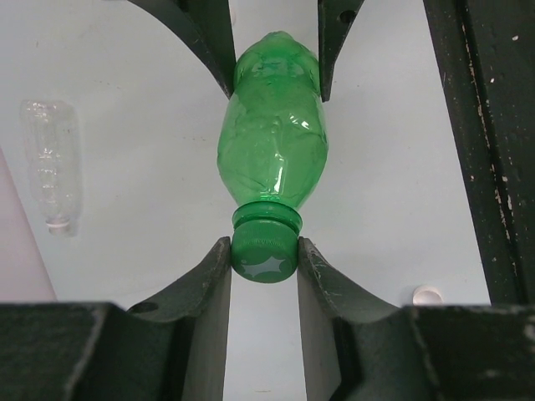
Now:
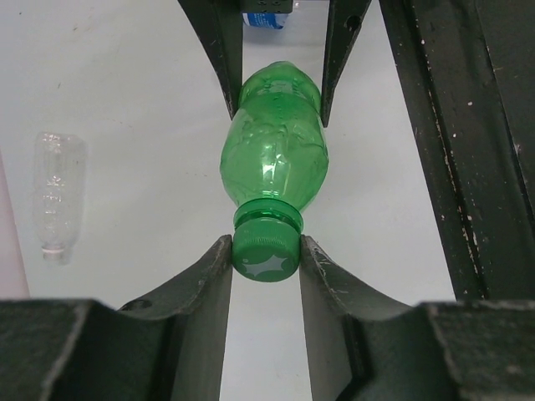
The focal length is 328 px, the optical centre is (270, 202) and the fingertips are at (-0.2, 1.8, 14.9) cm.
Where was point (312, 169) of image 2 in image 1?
[309, 161]
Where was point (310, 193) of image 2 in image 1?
[309, 185]
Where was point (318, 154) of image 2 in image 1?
[315, 144]
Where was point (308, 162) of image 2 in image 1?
[304, 154]
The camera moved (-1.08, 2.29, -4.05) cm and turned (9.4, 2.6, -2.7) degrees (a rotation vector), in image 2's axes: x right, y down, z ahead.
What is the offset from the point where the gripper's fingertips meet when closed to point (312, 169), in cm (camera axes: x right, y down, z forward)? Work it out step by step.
Same point in image 1: (309, 161)
Lens distortion: small
With the camera's turn undone = (309, 161) rotated by (-9.4, -2.6, 2.7) degrees = (294, 217)
Disparity in y = 217 - 169 = 48 px
Pixels from centre = 217 - 202 = 15 px
Depth = (focal length * move down - pixels from centre * move ahead) / disparity = (328 * 2.29 - 15 * (-4.05)) / 48 = (751.12 - (-60.75)) / 48 = 811.87 / 48 = 16.9 cm
Right of the camera = (x - centre x) * depth / focal length = (312 - 270) * 16.9 / 328 = 2.2 cm
Down from the camera = (y - centre y) * depth / focal length = (169 - 202) * 16.9 / 328 = -1.7 cm
Offset = (right, down, depth) - fingertips = (2.2, -1.7, 16.9) - (-0.2, 1.8, 14.9) = (2.4, -3.5, 2.0) cm
Between the fingers? no
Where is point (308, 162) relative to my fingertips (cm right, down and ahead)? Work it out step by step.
Same point in image 1: (304, 154)
Lens distortion: small
With the camera's turn undone = (304, 154) rotated by (-9.4, -2.6, 2.7) degrees = (290, 209)
Disparity in y = 209 - 162 = 47 px
Pixels from centre = 209 - 202 = 7 px
Depth = (focal length * move down - pixels from centre * move ahead) / disparity = (328 * 2.29 - 7 * (-4.05)) / 47 = (751.12 - (-28.35)) / 47 = 779.47 / 47 = 16.6 cm
Right of the camera = (x - centre x) * depth / focal length = (308 - 270) * 16.6 / 328 = 1.9 cm
Down from the camera = (y - centre y) * depth / focal length = (162 - 202) * 16.6 / 328 = -2.0 cm
Offset = (right, down, depth) - fingertips = (1.9, -2.0, 16.6) - (-0.2, 1.8, 14.9) = (2.1, -3.8, 1.7) cm
Between the fingers? no
